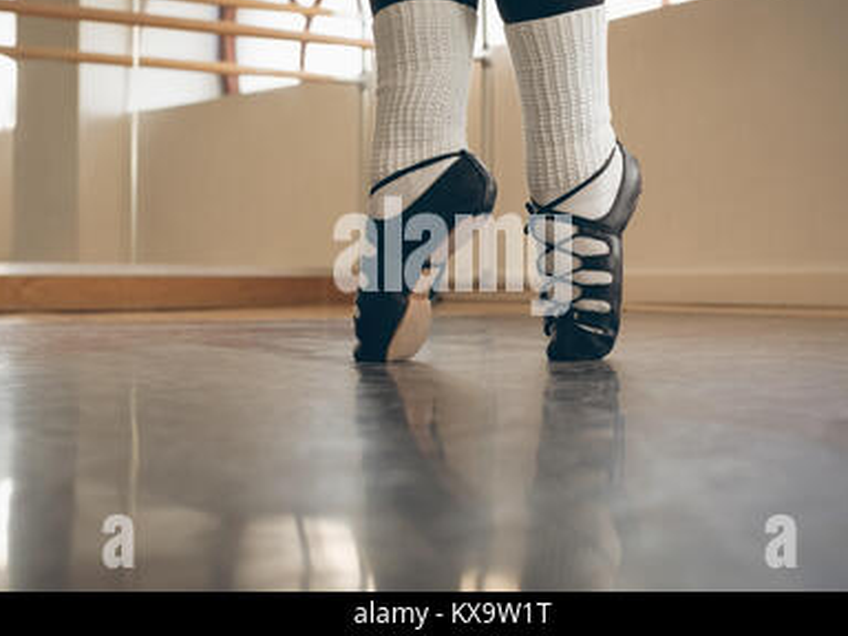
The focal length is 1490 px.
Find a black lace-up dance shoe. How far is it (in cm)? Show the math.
Pixel: (584, 268)
Endpoints: (568, 358), (617, 144)
Size in the image = sqrt((617 - 568)^2 + (358 - 144)^2) = 220 px
Physical size: about 19.5 cm
Distance = focal length * physical size / size in the image = 1490 * 19.5 / 220 = 132.1 cm
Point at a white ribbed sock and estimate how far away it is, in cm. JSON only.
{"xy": [420, 89], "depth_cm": 133.5}
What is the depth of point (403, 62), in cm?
134.3
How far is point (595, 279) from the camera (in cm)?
131.5
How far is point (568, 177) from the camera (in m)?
1.33
